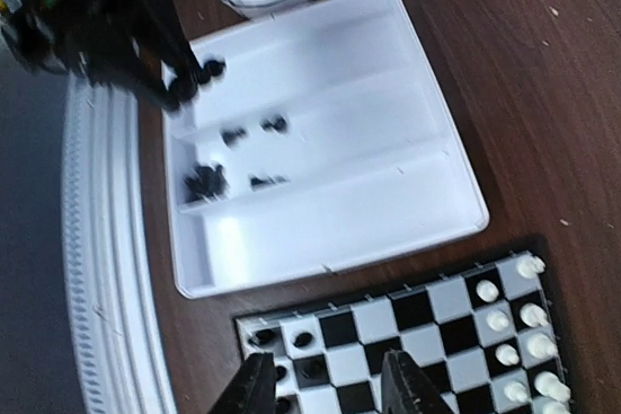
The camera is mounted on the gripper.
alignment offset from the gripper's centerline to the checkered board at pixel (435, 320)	Right: 3.6 inches, then down: 5.7 inches.
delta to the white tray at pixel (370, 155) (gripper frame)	Right: 1.7 inches, then down: 1.8 inches, then forward: 10.6 inches.
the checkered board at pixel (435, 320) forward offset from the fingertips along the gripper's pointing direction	6.0 inches.
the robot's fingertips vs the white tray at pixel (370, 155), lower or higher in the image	Lower.
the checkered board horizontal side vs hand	Right.
